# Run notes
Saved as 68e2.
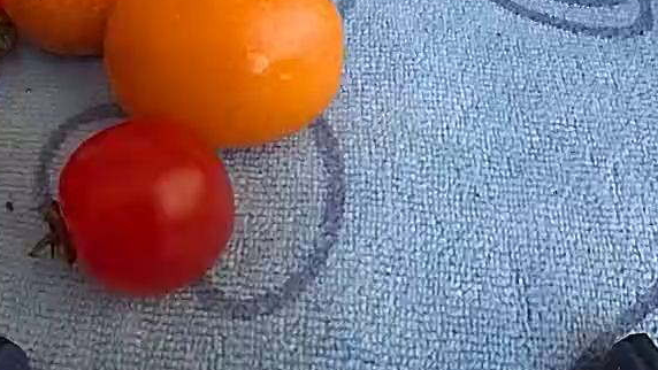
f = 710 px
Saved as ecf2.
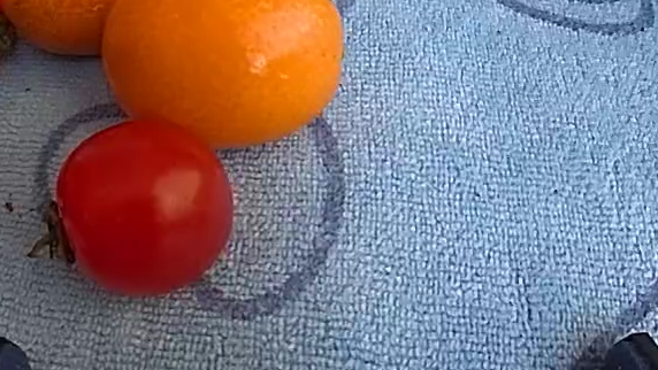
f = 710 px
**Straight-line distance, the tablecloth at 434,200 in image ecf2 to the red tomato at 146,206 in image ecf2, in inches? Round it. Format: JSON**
{"result_in": 2}

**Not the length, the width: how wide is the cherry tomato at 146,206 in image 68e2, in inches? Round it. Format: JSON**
{"result_in": 1}

